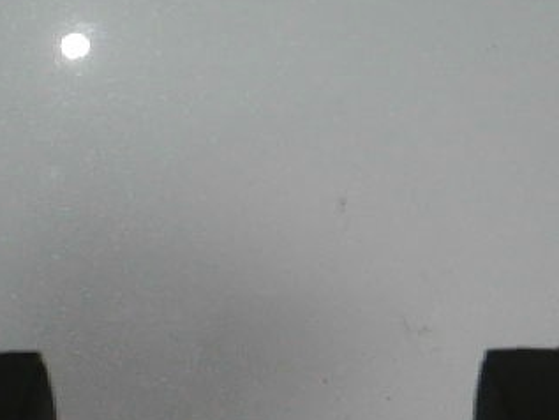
<question>Which is the closer of the two, pixel (528, 373) or pixel (238, 99)?</question>
<answer>pixel (528, 373)</answer>
<question>What's the depth to pixel (254, 136) in millimeters? Number only.</question>
<answer>385</answer>
<question>how far away is pixel (290, 279) from the camera in this shot
I need it in millimeters. Number only.</question>
<answer>364</answer>
<question>what's the real distance pixel (432, 175) to pixel (290, 279)
I need it in millimeters. Number only.</question>
<answer>79</answer>
